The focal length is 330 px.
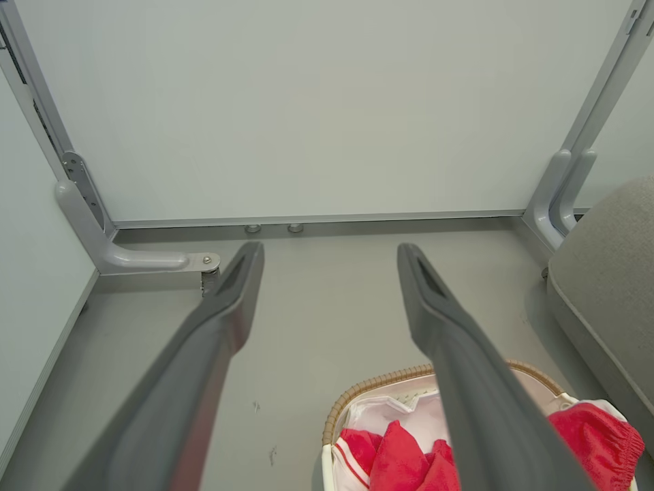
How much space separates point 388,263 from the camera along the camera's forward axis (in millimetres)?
803

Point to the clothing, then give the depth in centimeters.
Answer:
(402, 461), 35.1 centimeters

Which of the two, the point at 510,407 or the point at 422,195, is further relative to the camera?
the point at 422,195

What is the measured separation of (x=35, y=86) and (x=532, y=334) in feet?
3.370

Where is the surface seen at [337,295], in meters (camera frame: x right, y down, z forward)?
(0.023, 0.109, 0.721)

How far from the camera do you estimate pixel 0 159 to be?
0.403 m

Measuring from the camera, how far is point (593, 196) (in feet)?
2.787

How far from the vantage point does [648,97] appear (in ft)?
2.232

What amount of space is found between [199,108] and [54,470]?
0.620 m

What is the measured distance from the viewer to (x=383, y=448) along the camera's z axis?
36.6 cm

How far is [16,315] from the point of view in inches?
16.22

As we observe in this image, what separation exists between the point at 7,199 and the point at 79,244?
0.173m

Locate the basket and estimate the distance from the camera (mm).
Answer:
(361, 389), 394 mm

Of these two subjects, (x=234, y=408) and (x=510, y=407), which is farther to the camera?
(x=234, y=408)

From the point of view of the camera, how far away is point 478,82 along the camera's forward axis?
0.627 meters

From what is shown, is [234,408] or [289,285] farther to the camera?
[289,285]

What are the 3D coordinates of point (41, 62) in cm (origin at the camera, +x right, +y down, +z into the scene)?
(-47.1, -30.3, 52.4)

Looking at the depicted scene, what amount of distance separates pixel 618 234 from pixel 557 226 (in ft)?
1.224

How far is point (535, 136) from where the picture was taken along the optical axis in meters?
0.712
